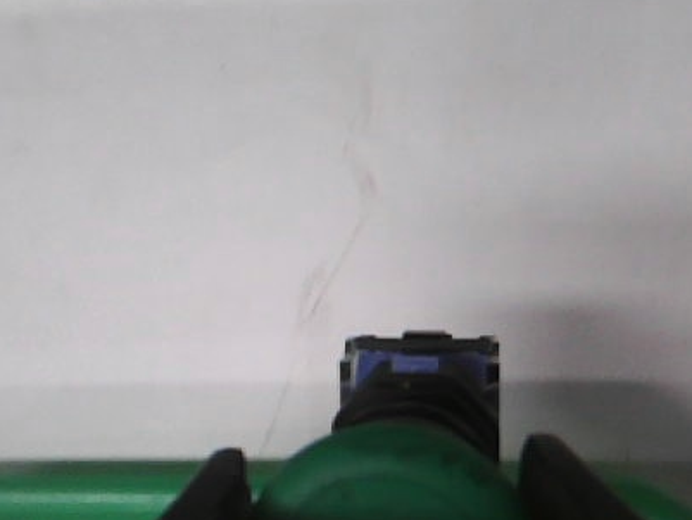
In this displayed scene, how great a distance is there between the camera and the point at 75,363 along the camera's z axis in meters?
0.273

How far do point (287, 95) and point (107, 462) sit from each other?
128mm

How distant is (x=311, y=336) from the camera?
26.6cm

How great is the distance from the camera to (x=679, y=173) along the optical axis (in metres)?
0.256

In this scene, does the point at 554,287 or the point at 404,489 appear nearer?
the point at 404,489

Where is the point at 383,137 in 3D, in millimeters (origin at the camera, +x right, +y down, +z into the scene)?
(12, -38, 267)

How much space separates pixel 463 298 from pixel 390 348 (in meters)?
0.100

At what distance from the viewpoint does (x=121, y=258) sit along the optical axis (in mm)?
275

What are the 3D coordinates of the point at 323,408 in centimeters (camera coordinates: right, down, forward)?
(-0.7, 4.6, 26.3)

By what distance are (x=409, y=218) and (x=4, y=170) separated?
0.132 meters

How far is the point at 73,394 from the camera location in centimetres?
27.2

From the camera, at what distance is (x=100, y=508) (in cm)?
24.2

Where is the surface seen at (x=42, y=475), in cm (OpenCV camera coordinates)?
(-8.8, 6.3, 25.1)

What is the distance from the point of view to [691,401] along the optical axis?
251 millimetres

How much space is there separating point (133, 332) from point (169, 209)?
0.041 m

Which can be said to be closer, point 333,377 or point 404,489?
point 404,489

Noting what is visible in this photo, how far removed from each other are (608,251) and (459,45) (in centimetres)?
7.8

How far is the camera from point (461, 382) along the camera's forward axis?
14.7cm

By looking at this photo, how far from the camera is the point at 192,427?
0.267 metres

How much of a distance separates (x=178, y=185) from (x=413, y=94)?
0.080 m
